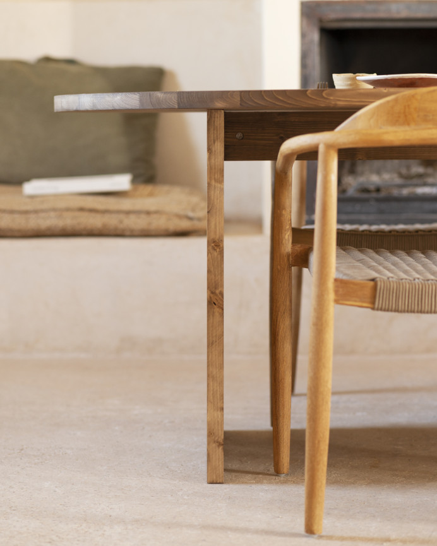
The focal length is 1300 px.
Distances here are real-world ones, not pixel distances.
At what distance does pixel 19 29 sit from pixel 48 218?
1.38 metres

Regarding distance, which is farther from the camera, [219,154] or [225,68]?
[225,68]

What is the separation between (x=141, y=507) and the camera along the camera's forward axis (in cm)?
201

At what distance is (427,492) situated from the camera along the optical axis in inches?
83.6

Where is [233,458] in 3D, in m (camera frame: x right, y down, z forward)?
(0.03, 0.34, 2.41)

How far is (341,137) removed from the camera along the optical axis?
1.70m

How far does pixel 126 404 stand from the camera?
3.07 metres

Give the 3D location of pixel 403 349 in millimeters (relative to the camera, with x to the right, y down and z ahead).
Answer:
(565, 233, 3953)

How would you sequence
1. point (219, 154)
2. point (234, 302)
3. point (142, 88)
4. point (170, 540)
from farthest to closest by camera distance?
point (142, 88)
point (234, 302)
point (219, 154)
point (170, 540)

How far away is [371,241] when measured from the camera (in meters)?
2.62

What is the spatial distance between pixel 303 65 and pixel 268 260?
696 millimetres

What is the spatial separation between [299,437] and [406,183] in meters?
1.99

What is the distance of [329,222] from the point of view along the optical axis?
1.77 metres

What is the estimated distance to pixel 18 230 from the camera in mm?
3942

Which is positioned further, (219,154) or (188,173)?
(188,173)

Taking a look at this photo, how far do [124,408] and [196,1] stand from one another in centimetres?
240

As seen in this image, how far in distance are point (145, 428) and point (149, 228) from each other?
4.33 ft

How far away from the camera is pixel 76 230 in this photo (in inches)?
157

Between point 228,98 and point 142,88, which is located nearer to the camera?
point 228,98

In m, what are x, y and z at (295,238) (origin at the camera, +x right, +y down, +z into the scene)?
(0.15, -0.07, 2.47)

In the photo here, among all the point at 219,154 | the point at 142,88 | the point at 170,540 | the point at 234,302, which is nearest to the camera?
the point at 170,540

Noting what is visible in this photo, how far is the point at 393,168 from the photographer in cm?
482

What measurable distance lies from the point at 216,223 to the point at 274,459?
435 millimetres
